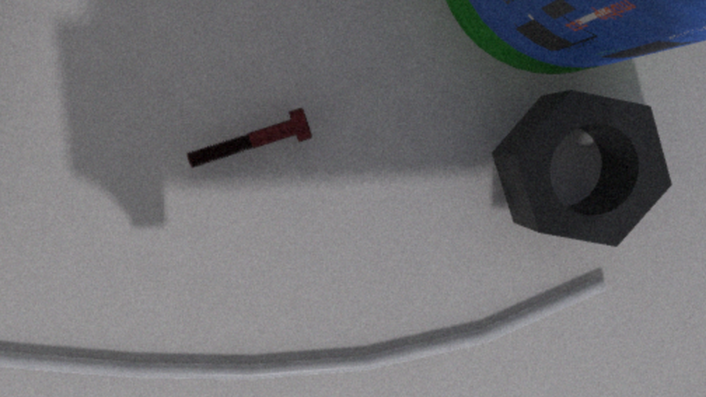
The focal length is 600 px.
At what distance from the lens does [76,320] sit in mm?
145

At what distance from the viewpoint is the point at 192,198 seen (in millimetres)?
145

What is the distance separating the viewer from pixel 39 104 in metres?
0.140

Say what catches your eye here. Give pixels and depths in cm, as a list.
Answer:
- bolt [254, 139]: 13.9 cm
- nut [618, 180]: 14.4 cm

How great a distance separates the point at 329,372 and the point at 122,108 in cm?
8.1

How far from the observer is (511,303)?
154 millimetres

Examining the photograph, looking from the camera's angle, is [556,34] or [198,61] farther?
[198,61]

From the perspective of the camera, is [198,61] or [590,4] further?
[198,61]

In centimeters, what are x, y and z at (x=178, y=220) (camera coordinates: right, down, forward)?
(-4.2, 0.5, 14.5)

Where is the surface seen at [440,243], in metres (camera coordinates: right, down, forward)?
(0.022, 0.011, 0.151)

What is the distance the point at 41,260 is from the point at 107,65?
49 mm

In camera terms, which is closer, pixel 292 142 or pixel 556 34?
pixel 556 34

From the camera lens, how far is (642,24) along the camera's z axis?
3.65 inches

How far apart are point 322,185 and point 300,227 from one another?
12 mm

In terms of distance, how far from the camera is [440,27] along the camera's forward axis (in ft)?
0.479

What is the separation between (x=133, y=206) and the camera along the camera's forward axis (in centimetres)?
14.4

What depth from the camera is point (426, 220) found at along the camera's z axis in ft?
0.493

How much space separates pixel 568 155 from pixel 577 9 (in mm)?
59
